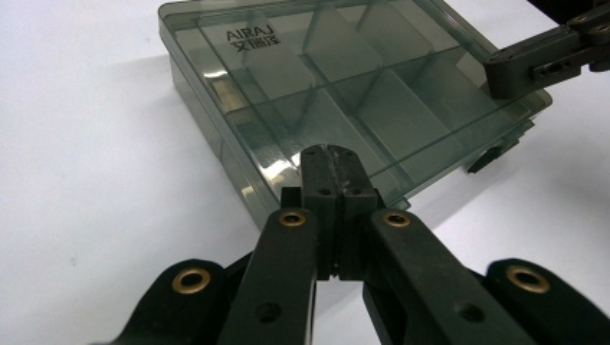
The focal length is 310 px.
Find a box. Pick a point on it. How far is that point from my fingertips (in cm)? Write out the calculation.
Where the fingertips would meet: at (333, 190), depth ≈ 11.2 cm
Box: at (346, 86), depth ≈ 16.6 cm
Ahead = object depth - fingertip depth = 16.6 - 11.2 = 5.4 cm
Right of the fingertips ≈ 1.2 cm
Down from the fingertips ≈ -5.2 cm
Total distance = sqrt(ahead^2 + right^2 + down^2) = sqrt(5.4^2 + 1.2^2 + (-5.2)^2) = 7.6 cm
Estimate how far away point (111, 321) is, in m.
0.115
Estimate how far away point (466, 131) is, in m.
0.155
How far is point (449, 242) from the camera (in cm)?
17.5
